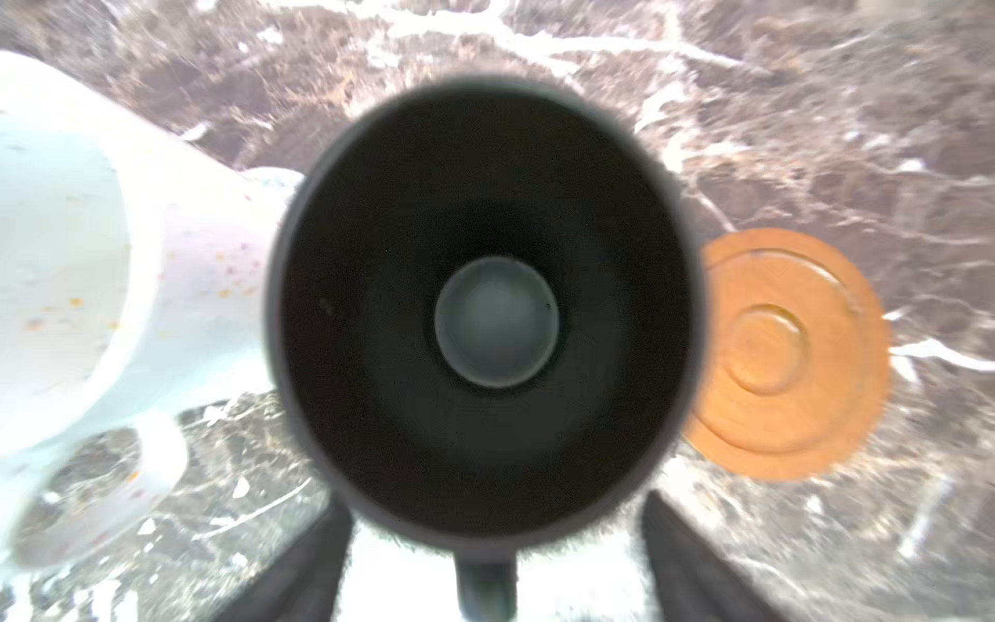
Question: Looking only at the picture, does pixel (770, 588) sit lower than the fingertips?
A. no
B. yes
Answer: B. yes

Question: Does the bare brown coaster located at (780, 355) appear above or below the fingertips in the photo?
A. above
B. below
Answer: A. above

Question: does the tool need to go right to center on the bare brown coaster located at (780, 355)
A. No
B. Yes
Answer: B. Yes

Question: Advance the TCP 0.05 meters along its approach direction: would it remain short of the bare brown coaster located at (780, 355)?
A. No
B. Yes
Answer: B. Yes

